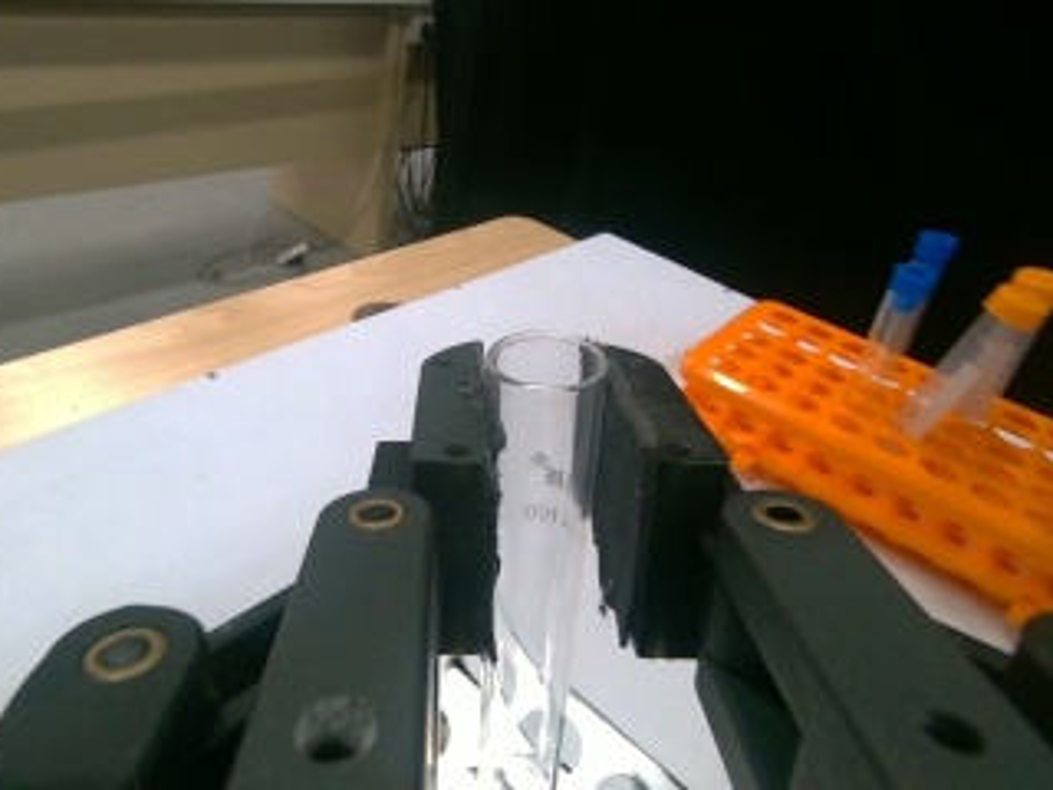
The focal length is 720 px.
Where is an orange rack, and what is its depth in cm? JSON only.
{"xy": [919, 446], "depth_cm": 34.8}
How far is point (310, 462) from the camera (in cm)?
35.3
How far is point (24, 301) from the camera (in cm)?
160.0
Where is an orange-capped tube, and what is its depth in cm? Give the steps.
Location: (992, 347)
Edges: (924, 433), (1035, 293)
Apparent size = √((1035 − 924)² + (433 − 293)²) = 179 px
Actual size ≈ 7.8 cm
Distance = focal length × actual size / apparent size = 720 × 7.8 / 179 = 31.4 cm
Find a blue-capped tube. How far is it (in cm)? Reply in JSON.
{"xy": [909, 304], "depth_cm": 32.7}
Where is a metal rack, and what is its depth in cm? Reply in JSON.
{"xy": [541, 748], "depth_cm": 10.4}
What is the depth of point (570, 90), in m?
1.389
